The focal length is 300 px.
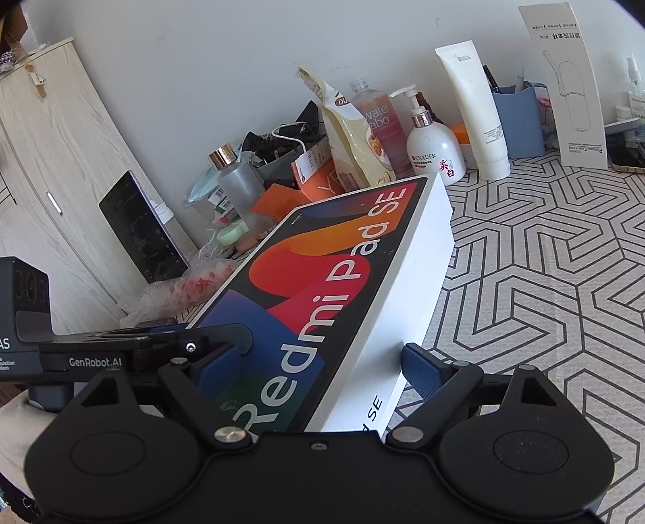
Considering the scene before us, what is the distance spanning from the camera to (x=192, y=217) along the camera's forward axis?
3.232ft

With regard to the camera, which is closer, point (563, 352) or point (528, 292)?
point (563, 352)

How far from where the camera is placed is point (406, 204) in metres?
0.181

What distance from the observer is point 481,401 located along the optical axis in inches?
2.97

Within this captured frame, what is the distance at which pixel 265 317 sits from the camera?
6.20 inches

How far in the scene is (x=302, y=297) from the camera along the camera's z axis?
0.516 feet

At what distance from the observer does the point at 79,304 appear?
740 mm

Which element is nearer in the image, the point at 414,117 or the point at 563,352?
the point at 563,352

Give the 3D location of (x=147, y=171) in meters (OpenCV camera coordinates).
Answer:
(-0.624, -0.400, 0.923)

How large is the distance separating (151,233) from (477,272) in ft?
1.701

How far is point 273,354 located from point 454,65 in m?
0.348

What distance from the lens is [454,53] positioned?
244mm

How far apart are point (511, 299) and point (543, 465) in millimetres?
192

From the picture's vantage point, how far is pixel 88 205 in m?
0.756

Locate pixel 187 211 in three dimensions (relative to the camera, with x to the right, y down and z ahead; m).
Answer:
(-0.461, -0.246, 0.971)

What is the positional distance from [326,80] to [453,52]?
276 millimetres
